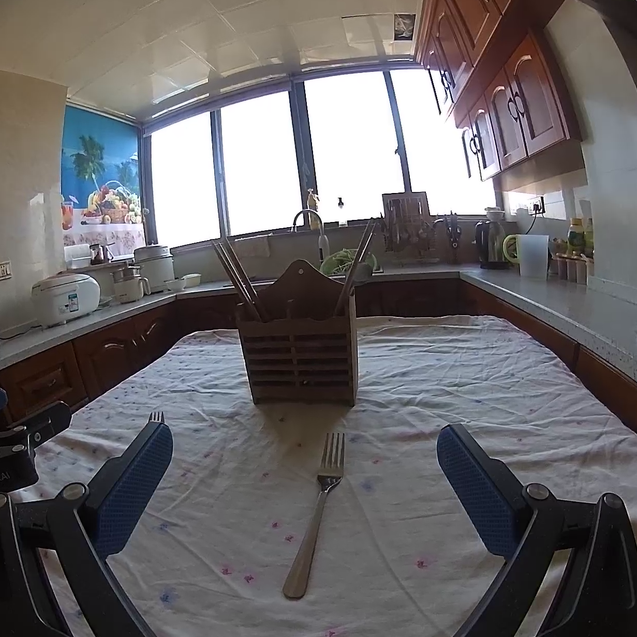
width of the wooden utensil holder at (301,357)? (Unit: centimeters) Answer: 15.0 cm
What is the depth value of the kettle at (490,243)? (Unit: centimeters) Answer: 124.3 cm
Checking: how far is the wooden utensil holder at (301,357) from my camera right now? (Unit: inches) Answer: 15.8 in
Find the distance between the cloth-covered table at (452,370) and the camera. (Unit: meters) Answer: 0.451 m
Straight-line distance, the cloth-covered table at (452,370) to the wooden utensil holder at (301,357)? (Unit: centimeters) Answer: 23.7 cm
